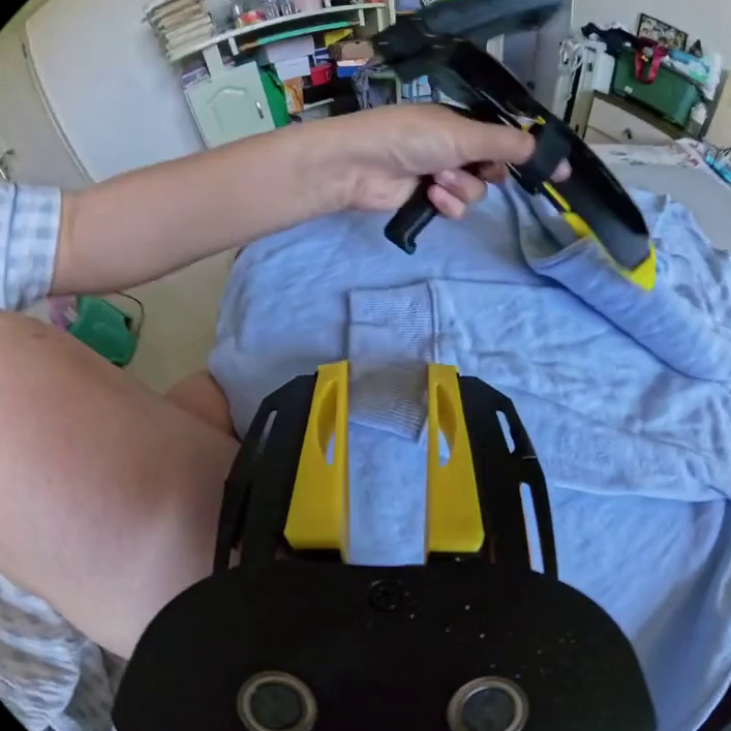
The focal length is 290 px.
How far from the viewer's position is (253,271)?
1.093 feet

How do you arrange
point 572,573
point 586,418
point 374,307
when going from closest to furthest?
point 572,573 < point 586,418 < point 374,307

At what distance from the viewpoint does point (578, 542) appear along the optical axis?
15.6 centimetres

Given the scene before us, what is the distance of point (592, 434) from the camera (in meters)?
0.195

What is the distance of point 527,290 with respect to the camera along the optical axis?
0.277 meters

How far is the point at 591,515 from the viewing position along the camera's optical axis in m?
0.166

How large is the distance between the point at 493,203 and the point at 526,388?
30.3 centimetres

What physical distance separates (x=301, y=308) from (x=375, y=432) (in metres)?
0.150

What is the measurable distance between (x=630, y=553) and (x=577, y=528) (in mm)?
55

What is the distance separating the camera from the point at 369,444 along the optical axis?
0.222 meters

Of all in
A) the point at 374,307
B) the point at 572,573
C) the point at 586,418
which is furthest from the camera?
the point at 374,307

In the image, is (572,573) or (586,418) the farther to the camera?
(586,418)

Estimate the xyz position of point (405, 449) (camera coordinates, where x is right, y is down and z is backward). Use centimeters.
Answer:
(3.1, 6.5, -21.8)

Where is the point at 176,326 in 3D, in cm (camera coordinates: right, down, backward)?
(-114.8, -24.0, -157.0)

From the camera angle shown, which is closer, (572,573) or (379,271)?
(572,573)

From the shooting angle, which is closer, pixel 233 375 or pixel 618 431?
pixel 618 431

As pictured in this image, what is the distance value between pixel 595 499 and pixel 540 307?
7.55 inches

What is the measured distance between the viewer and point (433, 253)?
1.045ft

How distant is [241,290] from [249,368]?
4.38 inches

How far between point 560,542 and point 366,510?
15.0 centimetres

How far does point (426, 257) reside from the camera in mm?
316

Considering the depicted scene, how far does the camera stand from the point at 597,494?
0.174 m

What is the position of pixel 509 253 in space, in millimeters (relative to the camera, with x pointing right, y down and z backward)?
(170, -136, -310)
